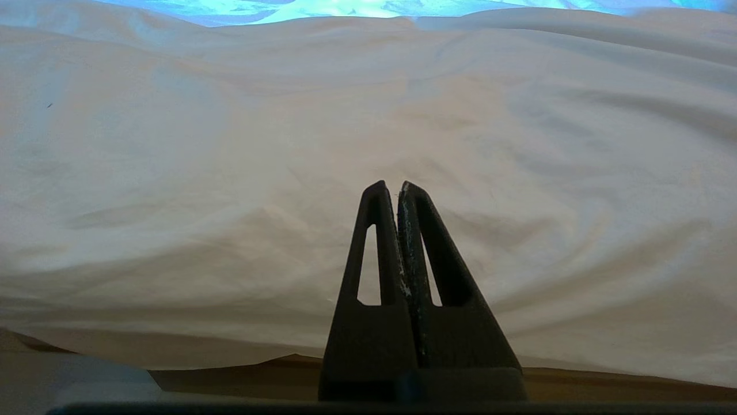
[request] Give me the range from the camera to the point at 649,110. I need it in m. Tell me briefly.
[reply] 0.318 meters or so.
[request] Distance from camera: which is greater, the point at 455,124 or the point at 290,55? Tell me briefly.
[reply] The point at 290,55 is further.
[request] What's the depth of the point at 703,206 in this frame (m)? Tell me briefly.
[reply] 0.281 meters.
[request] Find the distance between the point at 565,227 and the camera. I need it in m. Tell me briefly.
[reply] The point at 565,227 sits about 0.268 meters away.
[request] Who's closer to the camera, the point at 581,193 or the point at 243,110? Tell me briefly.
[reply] The point at 581,193 is closer to the camera.
